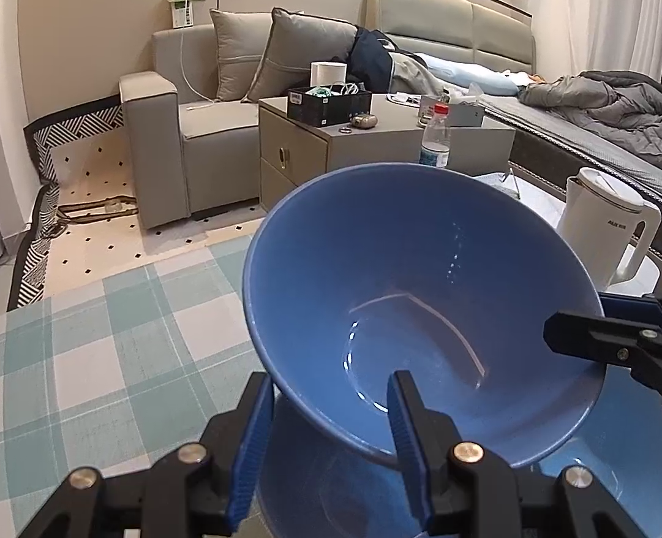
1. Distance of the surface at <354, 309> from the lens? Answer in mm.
210 mm.
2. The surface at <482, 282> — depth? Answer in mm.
211 mm.
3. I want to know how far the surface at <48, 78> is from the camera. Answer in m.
1.276 m.
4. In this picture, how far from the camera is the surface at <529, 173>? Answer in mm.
1472 mm.
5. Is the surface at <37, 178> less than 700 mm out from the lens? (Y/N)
N.
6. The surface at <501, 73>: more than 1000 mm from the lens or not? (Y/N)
Y.
